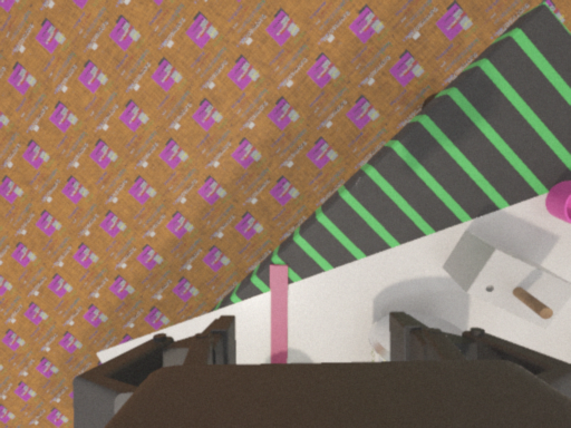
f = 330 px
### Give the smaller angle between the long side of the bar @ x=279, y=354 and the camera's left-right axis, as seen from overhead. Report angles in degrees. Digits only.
90

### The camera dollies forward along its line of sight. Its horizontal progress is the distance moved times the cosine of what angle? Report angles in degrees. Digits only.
76

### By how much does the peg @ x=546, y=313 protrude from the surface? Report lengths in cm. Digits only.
2.8

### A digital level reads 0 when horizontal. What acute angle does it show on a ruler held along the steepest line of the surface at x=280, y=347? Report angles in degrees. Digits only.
0

